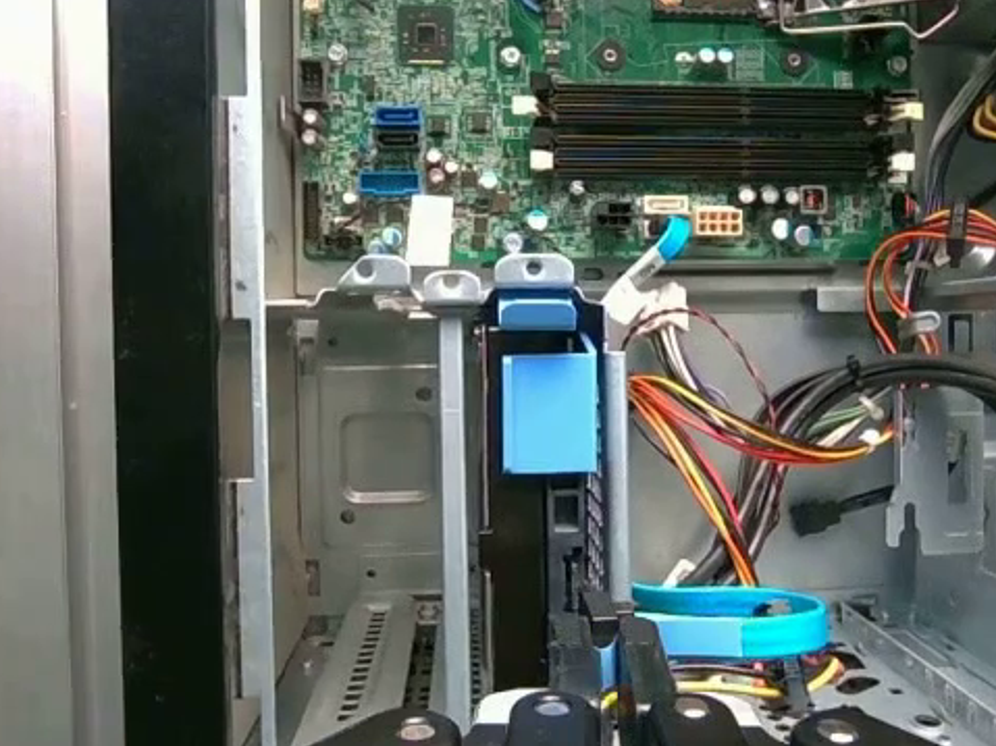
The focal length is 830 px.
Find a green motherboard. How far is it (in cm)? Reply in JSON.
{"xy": [539, 46], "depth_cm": 31.8}
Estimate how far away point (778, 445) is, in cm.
26.7
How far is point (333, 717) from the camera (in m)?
0.220
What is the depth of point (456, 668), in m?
0.180
